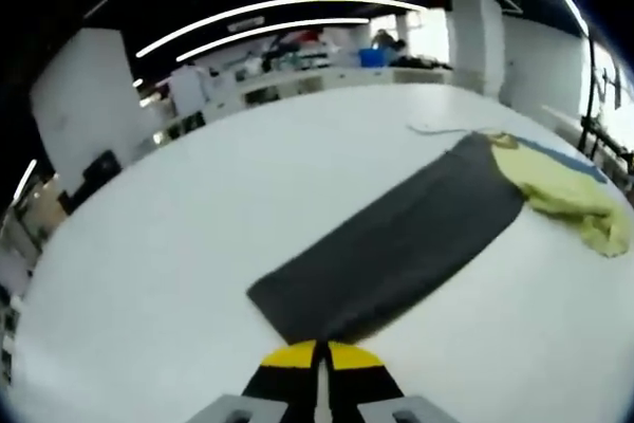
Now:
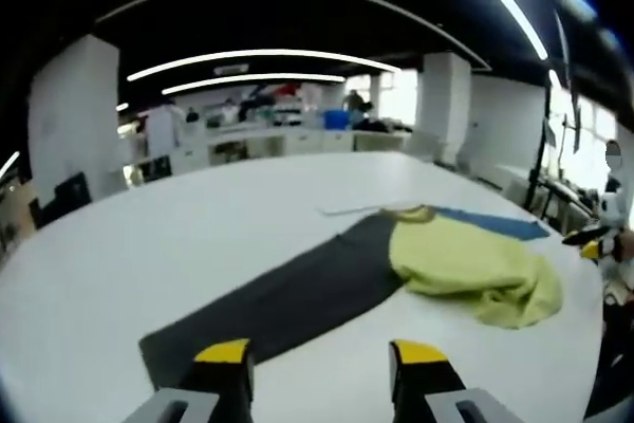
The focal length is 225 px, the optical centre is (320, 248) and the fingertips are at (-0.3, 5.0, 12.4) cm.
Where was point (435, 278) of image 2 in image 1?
[553, 197]
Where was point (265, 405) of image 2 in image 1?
[430, 339]
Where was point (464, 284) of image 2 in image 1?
[576, 206]
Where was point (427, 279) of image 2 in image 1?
[546, 197]
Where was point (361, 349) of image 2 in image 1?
[519, 263]
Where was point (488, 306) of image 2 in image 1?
[590, 230]
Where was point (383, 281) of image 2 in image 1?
[511, 197]
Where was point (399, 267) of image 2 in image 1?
[521, 183]
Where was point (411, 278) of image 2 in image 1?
[531, 196]
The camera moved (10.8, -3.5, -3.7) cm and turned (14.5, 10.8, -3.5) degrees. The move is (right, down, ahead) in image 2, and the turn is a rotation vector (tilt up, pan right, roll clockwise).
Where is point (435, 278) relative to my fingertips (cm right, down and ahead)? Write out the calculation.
In image 1: (553, 197)
Lens distortion: too large to triangulate
Depth by eye ≈ 24.3 cm
Right of the camera ≈ 13.9 cm
Down from the camera ≈ 3.7 cm
From the fingertips = (right, down, depth) − fingertips = (13.9, 3.7, 24.3) − (-0.3, 5.0, 12.4) = (14.2, -1.3, 11.9) cm
Is that point where the fingertips would close? no
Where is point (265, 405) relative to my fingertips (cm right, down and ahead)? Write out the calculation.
In image 1: (430, 339)
Lens distortion: too large to triangulate
Depth by eye ≈ 14.8 cm
Right of the camera ≈ -4.5 cm
Down from the camera ≈ 12.9 cm
From the fingertips = (right, down, depth) − fingertips = (-4.5, 12.9, 14.8) − (-0.3, 5.0, 12.4) = (-4.2, 7.9, 2.4) cm
Is that point where the fingertips would close? no
